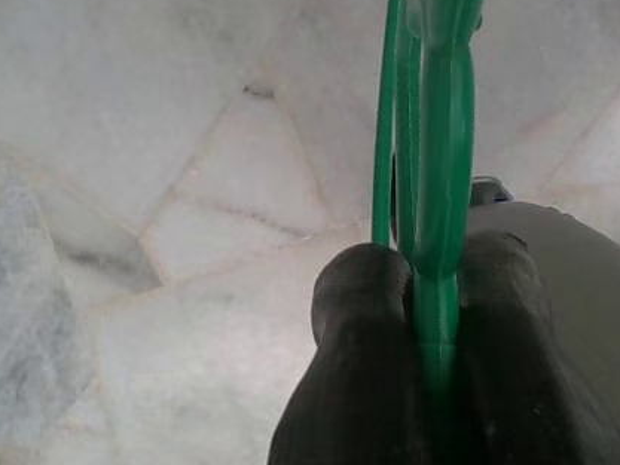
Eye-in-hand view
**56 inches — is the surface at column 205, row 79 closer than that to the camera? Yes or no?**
yes

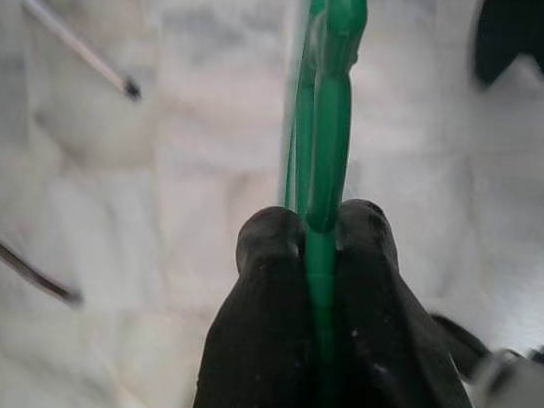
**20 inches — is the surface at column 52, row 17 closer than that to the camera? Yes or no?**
no

